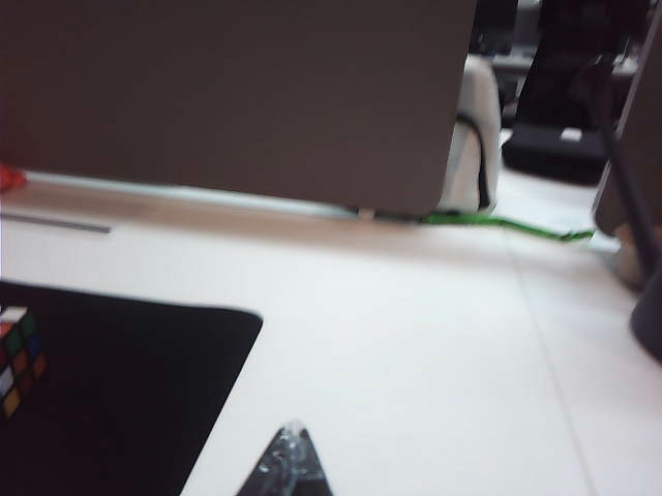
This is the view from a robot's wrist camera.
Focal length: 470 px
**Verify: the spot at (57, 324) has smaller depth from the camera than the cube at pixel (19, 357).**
No.

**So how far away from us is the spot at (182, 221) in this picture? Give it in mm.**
655 millimeters.

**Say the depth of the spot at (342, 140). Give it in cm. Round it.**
64 centimeters.

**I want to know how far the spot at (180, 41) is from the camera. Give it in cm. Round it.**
61 centimeters.

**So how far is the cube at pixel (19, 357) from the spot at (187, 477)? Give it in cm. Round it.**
16 centimeters.

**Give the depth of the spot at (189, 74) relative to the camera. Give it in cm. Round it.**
63 centimeters.

